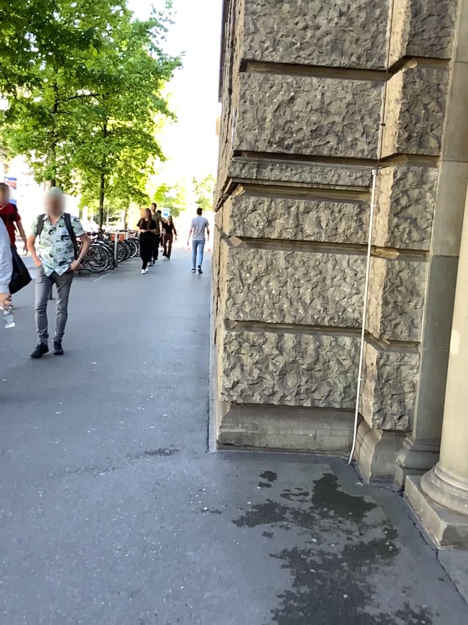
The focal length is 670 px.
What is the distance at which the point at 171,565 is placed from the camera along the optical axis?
9.07ft

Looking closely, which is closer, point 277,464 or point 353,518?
point 353,518

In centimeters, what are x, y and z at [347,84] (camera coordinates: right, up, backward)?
(66, 133, -387)

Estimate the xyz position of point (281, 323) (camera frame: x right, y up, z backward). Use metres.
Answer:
(0.29, -0.07, -4.07)

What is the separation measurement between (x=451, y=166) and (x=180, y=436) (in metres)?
2.31

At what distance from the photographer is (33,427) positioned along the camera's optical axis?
169 inches

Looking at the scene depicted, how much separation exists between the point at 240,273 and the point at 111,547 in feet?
5.73

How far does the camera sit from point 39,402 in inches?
190

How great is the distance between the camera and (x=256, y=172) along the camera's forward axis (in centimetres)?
390

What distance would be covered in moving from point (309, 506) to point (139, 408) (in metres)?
1.79

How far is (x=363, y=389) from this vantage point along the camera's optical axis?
3961 millimetres

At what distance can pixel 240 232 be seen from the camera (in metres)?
3.95

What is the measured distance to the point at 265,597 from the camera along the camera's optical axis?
2.59 meters

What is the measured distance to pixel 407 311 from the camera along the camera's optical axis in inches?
144

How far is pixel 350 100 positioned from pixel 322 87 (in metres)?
0.18

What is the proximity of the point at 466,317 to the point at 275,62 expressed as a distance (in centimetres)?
184

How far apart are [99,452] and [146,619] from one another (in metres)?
1.63

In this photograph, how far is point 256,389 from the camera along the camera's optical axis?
4.13 m

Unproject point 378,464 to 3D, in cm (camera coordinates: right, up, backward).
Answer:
(83, -88, -388)

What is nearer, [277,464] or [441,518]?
[441,518]
